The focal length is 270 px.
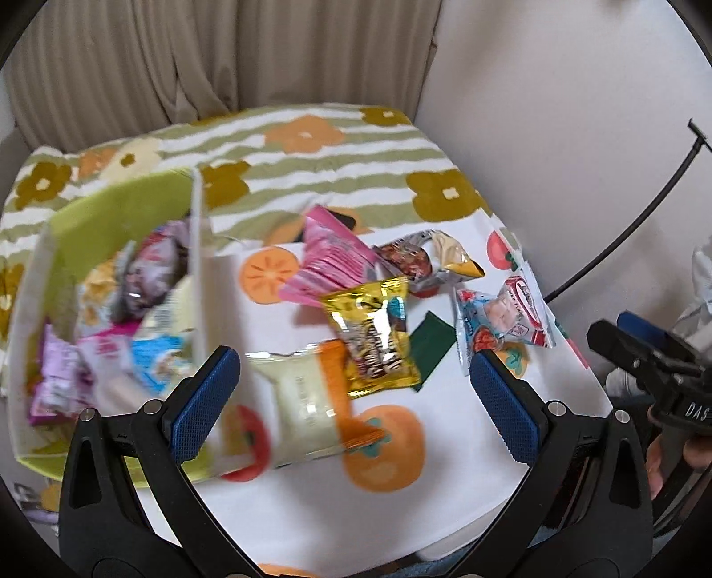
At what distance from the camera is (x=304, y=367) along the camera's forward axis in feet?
0.77

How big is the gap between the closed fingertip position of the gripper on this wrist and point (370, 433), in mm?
141

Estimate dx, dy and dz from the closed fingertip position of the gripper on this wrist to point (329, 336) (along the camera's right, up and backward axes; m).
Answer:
(-0.030, -0.037, -0.173)

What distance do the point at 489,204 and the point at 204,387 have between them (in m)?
1.10

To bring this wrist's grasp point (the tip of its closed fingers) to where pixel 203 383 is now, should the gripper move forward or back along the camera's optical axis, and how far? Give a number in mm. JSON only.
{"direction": "back", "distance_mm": 53}

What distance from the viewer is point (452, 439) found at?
0.25 meters

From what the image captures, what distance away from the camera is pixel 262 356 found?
0.28 m

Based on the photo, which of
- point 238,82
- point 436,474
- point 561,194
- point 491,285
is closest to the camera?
point 436,474

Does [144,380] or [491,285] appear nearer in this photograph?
[144,380]

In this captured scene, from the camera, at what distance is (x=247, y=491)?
0.623 feet

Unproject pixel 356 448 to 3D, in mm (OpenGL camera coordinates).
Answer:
(0, -176, -235)

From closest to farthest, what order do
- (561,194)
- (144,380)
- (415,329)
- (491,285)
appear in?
(144,380) < (415,329) < (491,285) < (561,194)

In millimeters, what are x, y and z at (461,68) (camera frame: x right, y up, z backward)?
(442, 869, -858)

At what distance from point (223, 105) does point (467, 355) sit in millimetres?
1284

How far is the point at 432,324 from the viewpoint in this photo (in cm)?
33.0

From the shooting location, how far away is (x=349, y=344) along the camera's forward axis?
0.824 ft

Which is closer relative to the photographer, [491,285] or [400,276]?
[400,276]

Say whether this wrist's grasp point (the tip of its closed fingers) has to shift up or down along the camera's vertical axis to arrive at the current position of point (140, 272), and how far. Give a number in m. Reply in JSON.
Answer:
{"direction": "up", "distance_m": 0.035}

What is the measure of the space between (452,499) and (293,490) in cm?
16.7

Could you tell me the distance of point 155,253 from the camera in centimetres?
22.3

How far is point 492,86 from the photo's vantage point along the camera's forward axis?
0.76m

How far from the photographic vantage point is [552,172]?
2.164 feet

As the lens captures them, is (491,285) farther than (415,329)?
Yes

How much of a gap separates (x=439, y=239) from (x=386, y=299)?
10.6 cm

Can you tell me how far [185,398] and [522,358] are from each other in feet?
1.26

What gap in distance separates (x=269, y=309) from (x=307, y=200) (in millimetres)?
449

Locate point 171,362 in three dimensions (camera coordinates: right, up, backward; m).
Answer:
(-0.141, -0.068, -0.166)
